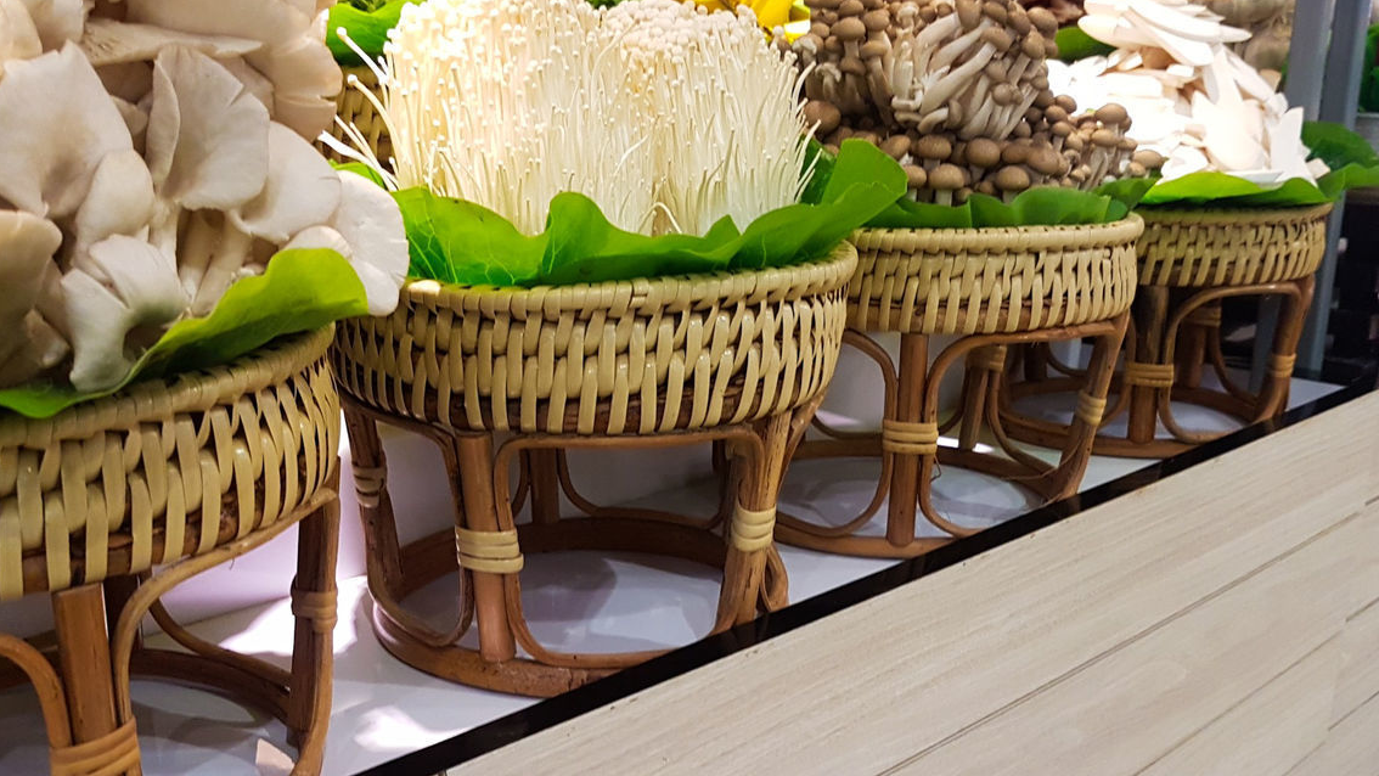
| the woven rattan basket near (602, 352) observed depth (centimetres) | 90.3 |
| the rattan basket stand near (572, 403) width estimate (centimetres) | 30.4 |
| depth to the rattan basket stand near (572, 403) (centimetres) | 91.7 |
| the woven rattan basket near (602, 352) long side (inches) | 11.0 |
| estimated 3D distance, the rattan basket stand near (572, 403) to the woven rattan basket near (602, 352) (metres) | 0.036 |
